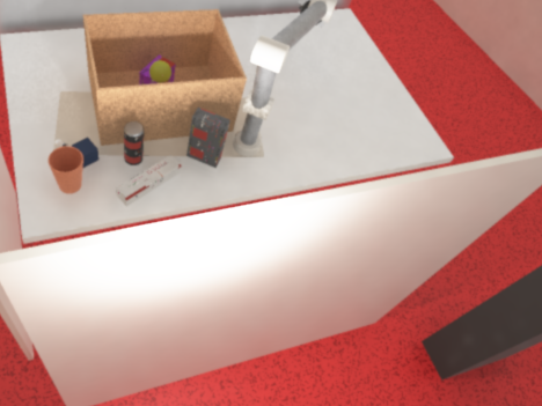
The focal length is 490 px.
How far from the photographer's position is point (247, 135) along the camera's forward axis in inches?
55.26

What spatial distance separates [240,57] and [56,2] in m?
0.634

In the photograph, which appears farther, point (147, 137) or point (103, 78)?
point (103, 78)

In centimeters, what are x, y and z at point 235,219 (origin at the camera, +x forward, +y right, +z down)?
(93.0, -6.7, 3.0)

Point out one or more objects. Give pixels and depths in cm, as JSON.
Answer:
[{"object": "box", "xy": [148, 181], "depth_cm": 128.5}, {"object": "can", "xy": [133, 142], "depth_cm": 125.7}, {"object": "cube", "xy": [87, 150], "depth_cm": 127.3}]

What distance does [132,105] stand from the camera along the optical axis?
4.140ft

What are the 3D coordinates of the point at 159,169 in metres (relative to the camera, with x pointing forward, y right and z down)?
(1.313, -0.305, -0.092)

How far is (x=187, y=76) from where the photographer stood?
5.172 ft

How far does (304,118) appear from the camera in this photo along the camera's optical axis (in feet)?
5.243

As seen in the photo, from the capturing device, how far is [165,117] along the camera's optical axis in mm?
1342

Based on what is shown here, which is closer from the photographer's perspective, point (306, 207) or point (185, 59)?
point (306, 207)

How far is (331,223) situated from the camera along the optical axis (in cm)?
111.8

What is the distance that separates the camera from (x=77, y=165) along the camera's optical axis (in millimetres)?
1241

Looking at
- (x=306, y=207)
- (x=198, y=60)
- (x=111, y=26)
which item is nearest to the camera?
(x=306, y=207)

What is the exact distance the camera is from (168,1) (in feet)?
5.478

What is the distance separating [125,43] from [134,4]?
0.277 m

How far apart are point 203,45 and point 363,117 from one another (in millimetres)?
579

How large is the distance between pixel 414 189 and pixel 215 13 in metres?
0.802
